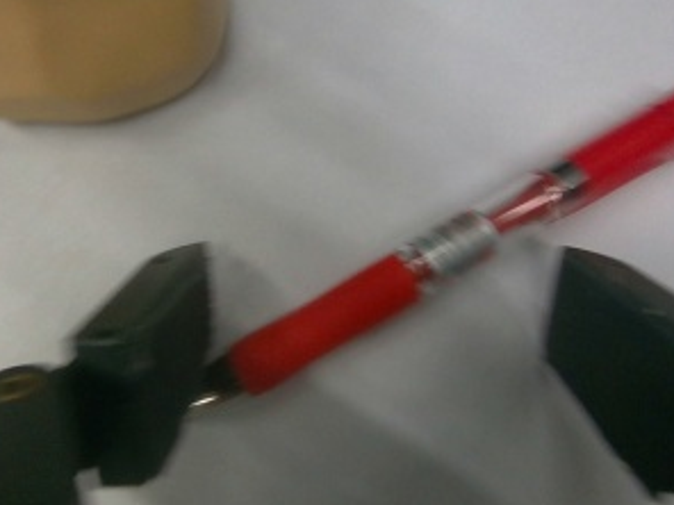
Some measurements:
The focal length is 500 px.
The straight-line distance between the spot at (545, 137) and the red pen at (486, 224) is 3.6 cm.
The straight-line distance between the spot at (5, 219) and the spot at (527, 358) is 12.2 cm.
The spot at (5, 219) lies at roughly 11.2 cm from the camera.
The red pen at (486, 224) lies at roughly 10.6 cm from the camera.
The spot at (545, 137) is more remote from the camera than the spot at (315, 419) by 2.3 cm.
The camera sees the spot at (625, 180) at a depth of 11.5 cm.
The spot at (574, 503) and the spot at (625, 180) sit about 7.1 cm from each other.
